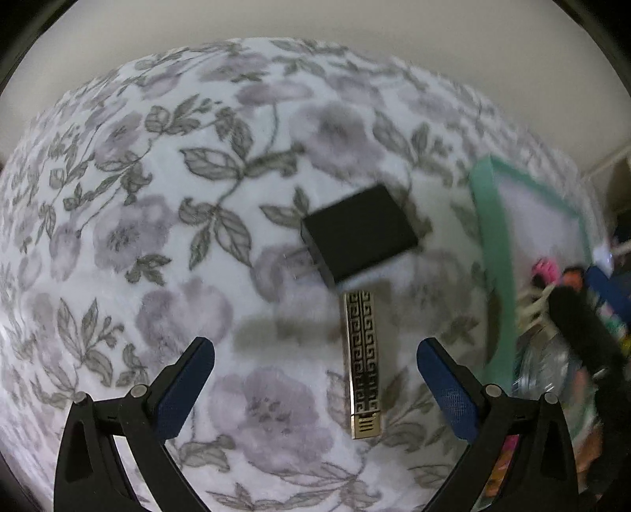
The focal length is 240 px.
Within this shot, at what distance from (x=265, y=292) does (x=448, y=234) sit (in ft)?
0.436

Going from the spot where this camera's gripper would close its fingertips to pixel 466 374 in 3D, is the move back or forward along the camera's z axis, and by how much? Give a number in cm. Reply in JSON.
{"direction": "back", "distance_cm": 5.8}

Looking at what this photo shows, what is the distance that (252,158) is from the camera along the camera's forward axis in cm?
15.1

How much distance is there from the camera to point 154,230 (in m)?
0.134

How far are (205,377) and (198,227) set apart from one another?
0.089 meters

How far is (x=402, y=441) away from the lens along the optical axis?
12.1 cm

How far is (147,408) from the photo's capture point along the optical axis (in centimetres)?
5.5

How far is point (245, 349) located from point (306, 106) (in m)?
0.185

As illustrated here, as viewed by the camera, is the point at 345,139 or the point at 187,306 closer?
the point at 187,306

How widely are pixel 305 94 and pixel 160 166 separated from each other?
0.445 feet

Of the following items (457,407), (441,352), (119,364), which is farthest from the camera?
(119,364)

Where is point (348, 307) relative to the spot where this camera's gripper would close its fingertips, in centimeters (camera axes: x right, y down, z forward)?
(1.7, -1.7, -1.2)

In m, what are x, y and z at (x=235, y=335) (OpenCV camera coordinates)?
(-0.044, 0.036, 0.127)

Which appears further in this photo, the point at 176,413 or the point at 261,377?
the point at 261,377

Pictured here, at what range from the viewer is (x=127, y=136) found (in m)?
0.148

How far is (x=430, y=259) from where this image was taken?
149 mm

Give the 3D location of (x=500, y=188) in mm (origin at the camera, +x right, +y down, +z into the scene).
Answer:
(177, -78, 171)

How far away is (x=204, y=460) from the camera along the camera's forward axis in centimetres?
10.5

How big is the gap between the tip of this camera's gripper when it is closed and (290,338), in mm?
13

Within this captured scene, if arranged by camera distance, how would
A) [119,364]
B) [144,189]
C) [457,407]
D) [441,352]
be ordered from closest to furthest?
[457,407] < [441,352] < [119,364] < [144,189]

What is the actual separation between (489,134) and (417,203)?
0.177m

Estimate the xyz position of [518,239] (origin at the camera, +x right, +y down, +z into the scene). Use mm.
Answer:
(187, -29, 163)

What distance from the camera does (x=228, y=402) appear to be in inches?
4.62

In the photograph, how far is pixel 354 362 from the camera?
11.2 cm

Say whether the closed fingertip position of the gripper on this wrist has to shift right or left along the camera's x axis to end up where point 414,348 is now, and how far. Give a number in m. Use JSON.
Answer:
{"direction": "right", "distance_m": 0.062}

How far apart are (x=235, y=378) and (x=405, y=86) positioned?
0.304 meters

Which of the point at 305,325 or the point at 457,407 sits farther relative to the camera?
the point at 305,325
